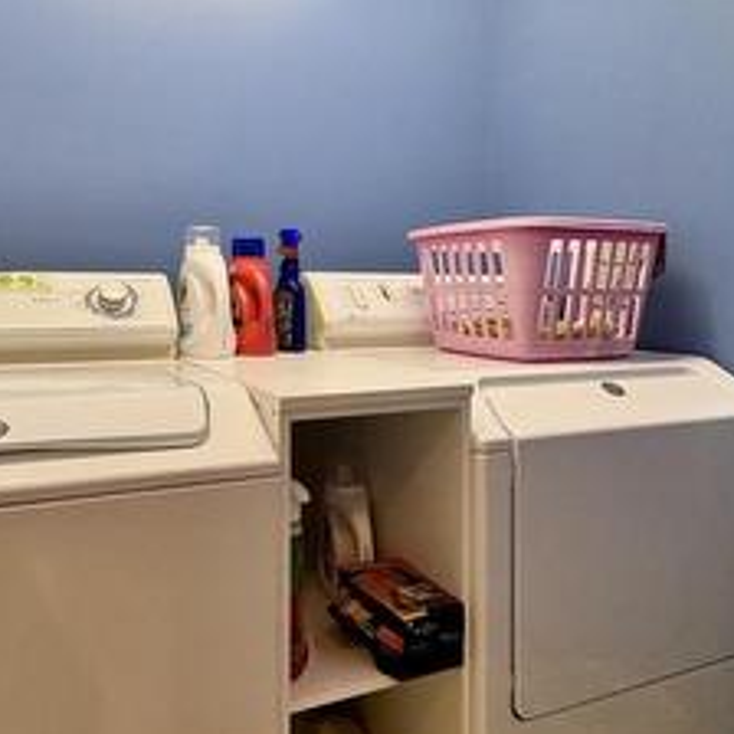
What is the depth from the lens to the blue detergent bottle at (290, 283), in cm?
159.7
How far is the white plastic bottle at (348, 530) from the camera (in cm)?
127.0
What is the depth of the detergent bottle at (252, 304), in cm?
146.7
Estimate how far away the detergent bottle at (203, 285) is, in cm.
141.4
